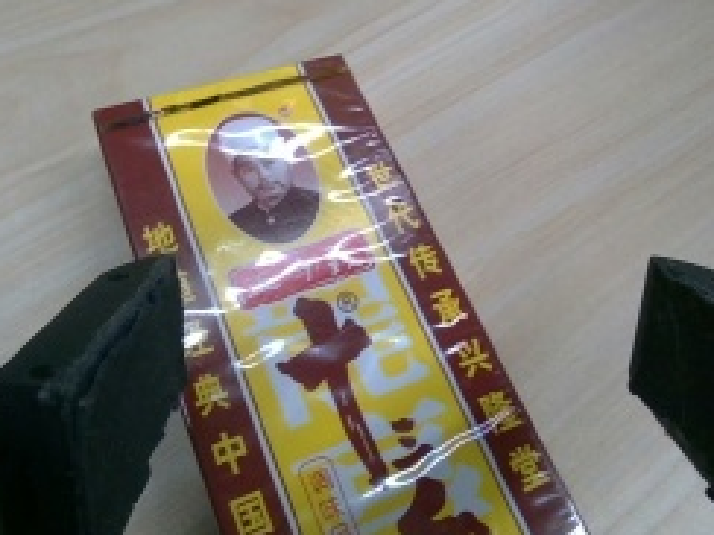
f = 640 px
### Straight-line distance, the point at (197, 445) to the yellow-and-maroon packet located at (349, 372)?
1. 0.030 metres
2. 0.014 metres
1

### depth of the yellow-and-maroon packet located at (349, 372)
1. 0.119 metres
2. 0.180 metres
1

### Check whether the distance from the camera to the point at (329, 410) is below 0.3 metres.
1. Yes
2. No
1

